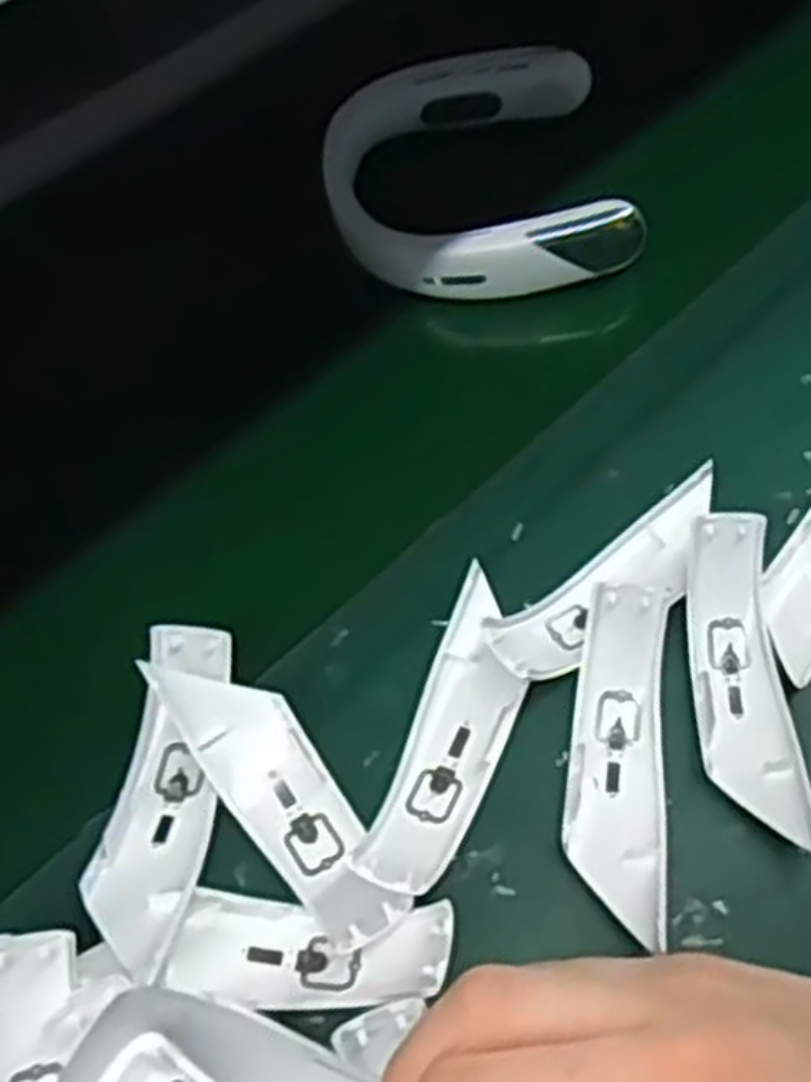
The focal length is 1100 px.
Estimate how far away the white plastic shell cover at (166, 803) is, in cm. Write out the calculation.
Endpoints: (222, 631), (128, 976)
Actual size ≈ 17.9 cm
Size in pixels = √((222 − 128)² + (976 − 631)²) = 358 px
Distance = focal length × actual size / size in pixels = 1100 × 17.9 / 358 = 55.0 cm
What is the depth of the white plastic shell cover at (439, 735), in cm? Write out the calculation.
Endpoints: (489, 583), (369, 882)
Actual size ≈ 16.8 cm
Size in pixels = √((489 − 369)² + (882 − 583)²) = 322 px
Distance = focal length × actual size / size in pixels = 1100 × 16.8 / 322 = 57.4 cm
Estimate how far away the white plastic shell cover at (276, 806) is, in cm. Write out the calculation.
Endpoints: (156, 663), (343, 953)
Actual size ≈ 17.4 cm
Size in pixels = √((343 − 156)² + (953 − 663)²) = 345 px
Distance = focal length × actual size / size in pixels = 1100 × 17.4 / 345 = 55.5 cm
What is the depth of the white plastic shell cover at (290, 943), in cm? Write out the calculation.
Endpoints: (173, 947), (449, 962)
Actual size ≈ 12.9 cm
Size in pixels = √((449 − 173)² + (962 − 947)²) = 276 px
Distance = focal length × actual size / size in pixels = 1100 × 12.9 / 276 = 51.4 cm
